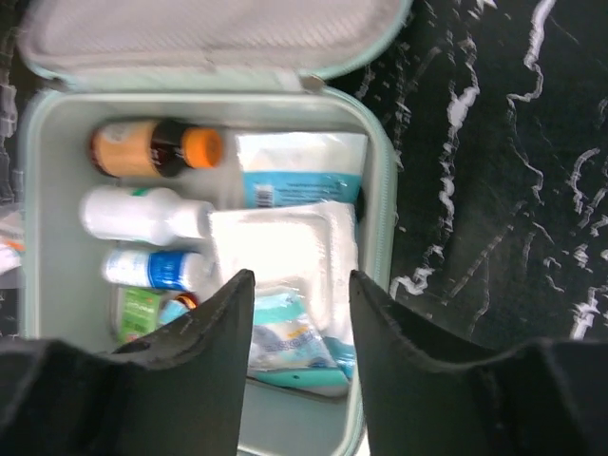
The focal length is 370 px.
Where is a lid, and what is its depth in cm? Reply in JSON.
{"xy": [74, 40], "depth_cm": 23.4}
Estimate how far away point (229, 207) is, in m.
0.299
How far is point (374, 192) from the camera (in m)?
0.195
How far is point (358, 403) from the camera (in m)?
0.209
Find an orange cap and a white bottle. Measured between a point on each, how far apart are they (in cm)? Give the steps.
Orange cap: pixel (201, 144), depth ≈ 26.6 cm
White bottle: pixel (153, 216), depth ≈ 27.7 cm
Difference in the image plane ≈ 6.4 cm
Depth difference = 27.7 − 26.6 = 1.1 cm
Distance = √(difference in the image plane² + depth difference²) = √(6.4² + 1.1²) = 6.5 cm
